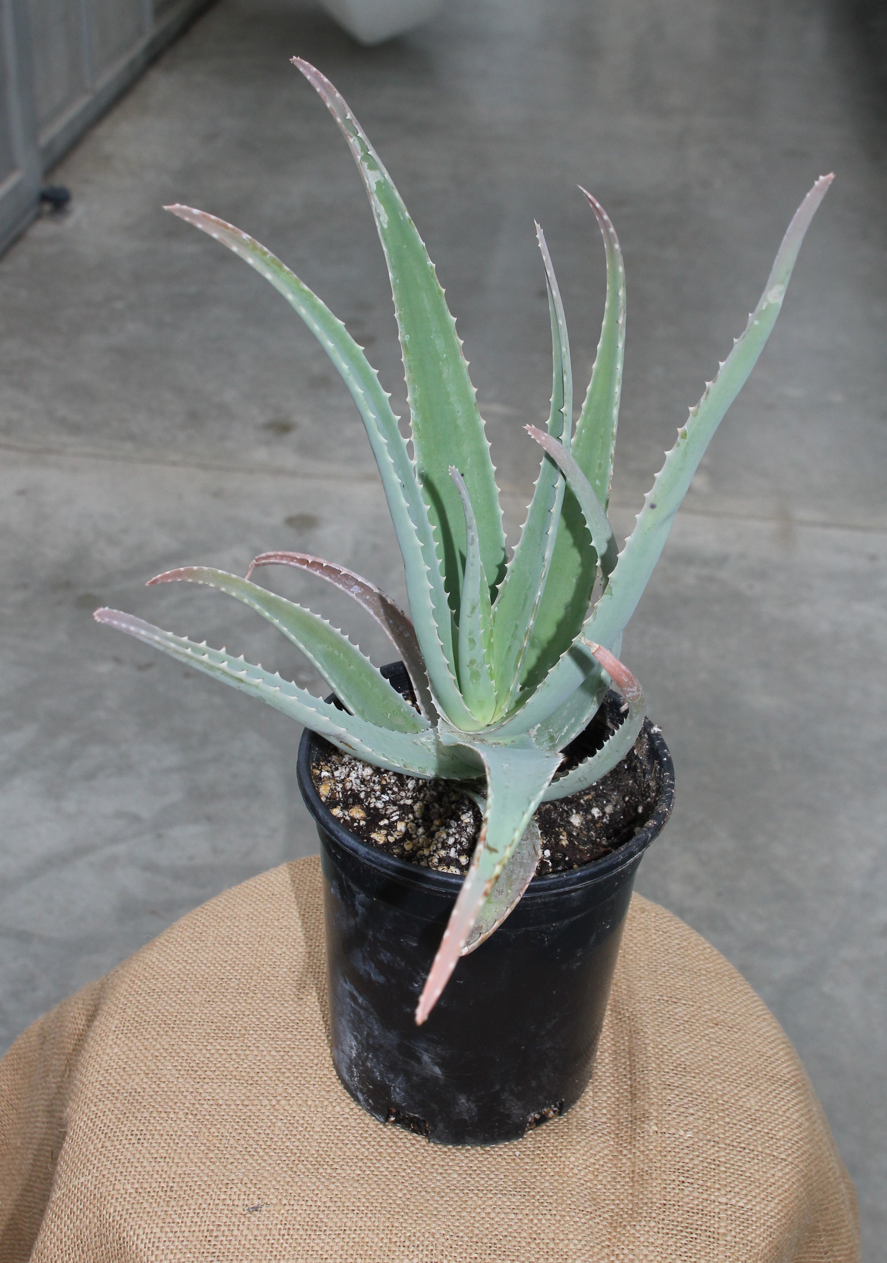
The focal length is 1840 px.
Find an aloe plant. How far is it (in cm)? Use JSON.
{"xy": [459, 566], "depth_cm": 87.5}
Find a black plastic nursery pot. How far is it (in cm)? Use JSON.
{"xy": [488, 994], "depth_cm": 85.8}
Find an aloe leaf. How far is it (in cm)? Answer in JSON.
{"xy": [671, 483], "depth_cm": 76.3}
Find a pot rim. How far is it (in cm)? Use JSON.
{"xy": [451, 878], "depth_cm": 81.0}
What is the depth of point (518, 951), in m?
0.848
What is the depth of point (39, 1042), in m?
1.070
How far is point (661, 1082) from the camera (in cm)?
96.4
